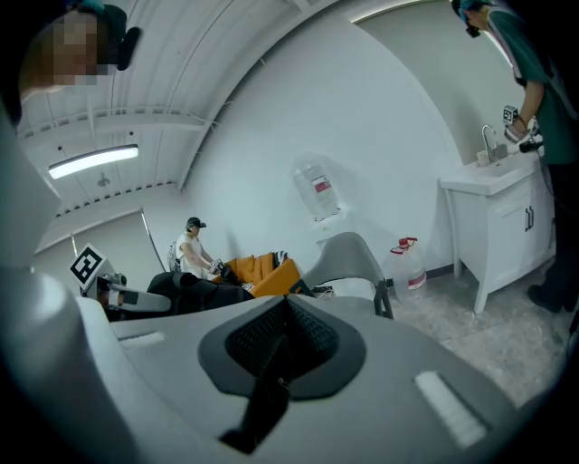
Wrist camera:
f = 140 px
How far away from the viewer does the spot at pixel 344,175 sit in centimeters?
=> 101.6cm.
Estimate the true distance between the spot at pixel 344,175 and the spot at pixel 381,112. Give it in centimeters.
=> 56.7cm.
How far does the camera sit from the spot at pixel 316,112 in centimeters?
=> 94.5cm.
